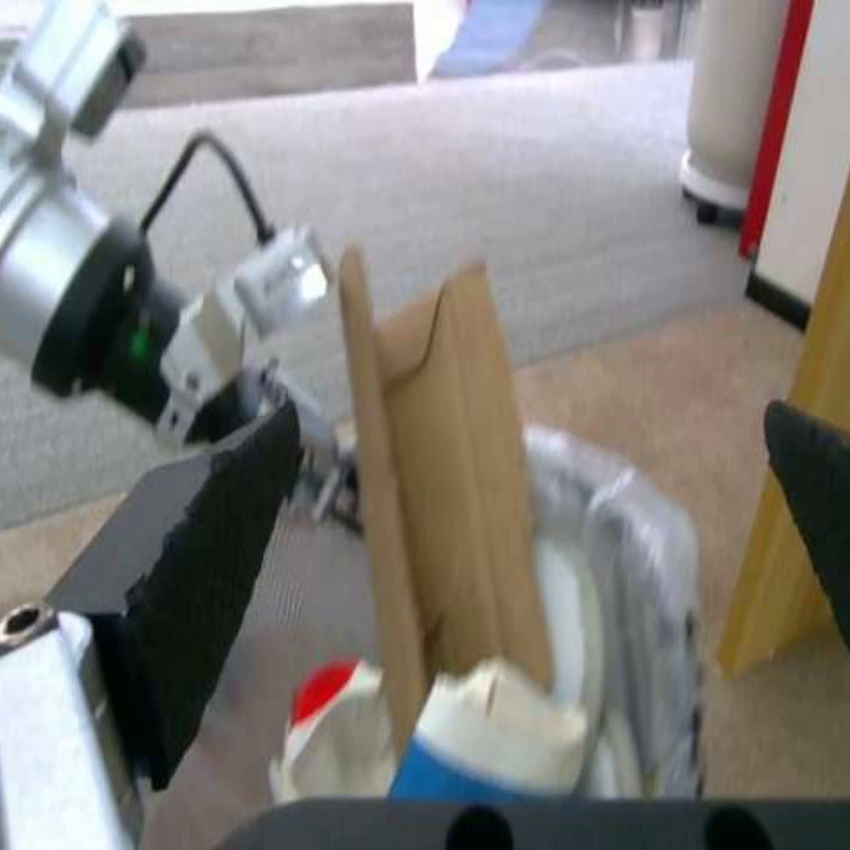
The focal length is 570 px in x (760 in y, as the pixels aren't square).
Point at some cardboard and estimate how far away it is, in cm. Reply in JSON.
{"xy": [440, 426], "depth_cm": 26.8}
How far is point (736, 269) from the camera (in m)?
1.445
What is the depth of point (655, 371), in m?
1.124
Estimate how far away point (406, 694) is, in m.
0.231
